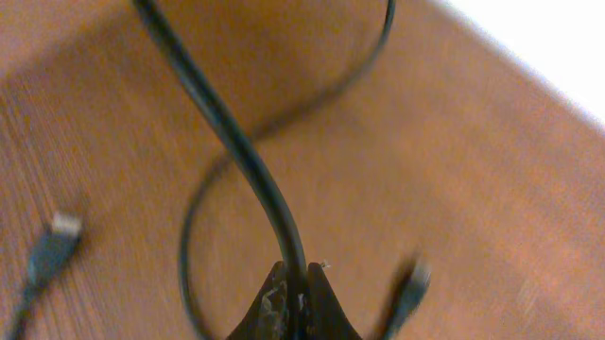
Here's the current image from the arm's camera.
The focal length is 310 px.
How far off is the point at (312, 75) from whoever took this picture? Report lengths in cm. 27 cm
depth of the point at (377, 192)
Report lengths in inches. 9 in
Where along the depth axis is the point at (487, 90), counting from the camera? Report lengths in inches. 11 in
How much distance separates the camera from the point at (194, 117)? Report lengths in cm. 25 cm
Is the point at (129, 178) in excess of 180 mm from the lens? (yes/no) yes
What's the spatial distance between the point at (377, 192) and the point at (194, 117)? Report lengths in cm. 16 cm
